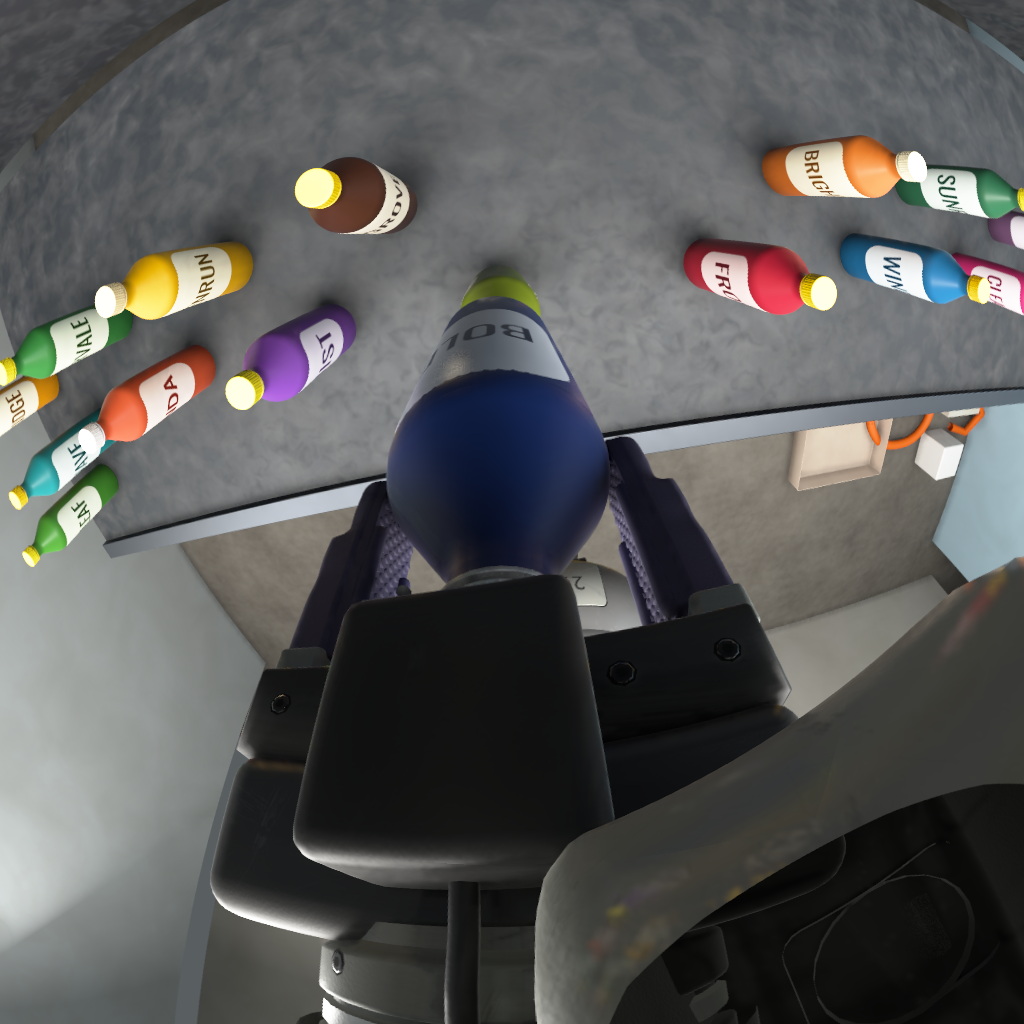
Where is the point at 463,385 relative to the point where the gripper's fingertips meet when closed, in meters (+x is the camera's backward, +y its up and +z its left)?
(0.035, 0.029, 0.011)

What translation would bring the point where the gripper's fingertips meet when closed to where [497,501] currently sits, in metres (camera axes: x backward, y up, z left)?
(0.052, -0.005, 0.000)

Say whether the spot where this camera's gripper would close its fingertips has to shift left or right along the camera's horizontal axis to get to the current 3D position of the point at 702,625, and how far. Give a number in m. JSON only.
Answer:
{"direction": "right", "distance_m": 0.035}

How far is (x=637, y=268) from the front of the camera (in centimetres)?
51.8

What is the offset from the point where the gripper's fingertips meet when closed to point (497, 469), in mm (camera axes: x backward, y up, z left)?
(49, 3, 0)

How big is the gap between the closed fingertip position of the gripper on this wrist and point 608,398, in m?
0.512

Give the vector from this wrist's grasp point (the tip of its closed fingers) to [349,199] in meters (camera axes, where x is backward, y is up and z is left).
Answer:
(-0.128, 0.245, 0.128)

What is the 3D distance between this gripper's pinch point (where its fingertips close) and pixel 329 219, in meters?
0.317

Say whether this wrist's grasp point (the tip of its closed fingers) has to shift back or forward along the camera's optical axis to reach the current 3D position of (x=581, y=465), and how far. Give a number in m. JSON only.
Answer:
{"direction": "back", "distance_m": 0.036}

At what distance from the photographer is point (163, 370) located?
0.447 m

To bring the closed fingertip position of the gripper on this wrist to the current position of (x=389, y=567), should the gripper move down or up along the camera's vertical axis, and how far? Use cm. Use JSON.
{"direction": "down", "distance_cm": 2.4}

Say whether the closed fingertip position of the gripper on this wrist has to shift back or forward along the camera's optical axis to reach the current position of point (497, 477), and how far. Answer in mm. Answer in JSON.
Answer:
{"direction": "back", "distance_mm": 50}

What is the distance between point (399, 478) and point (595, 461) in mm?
57

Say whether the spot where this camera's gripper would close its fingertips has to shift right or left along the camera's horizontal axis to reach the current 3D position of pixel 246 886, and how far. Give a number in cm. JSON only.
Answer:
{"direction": "left", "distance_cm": 3.6}

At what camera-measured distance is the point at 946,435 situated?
1.441 m

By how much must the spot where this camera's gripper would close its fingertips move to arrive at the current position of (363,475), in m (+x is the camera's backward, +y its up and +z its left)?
(-0.523, 0.050, 0.230)

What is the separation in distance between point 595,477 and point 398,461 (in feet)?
0.187

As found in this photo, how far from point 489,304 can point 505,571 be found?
201 mm

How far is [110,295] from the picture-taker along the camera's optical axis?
262mm

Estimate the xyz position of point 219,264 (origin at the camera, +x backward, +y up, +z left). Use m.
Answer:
(-0.401, 0.296, 0.349)
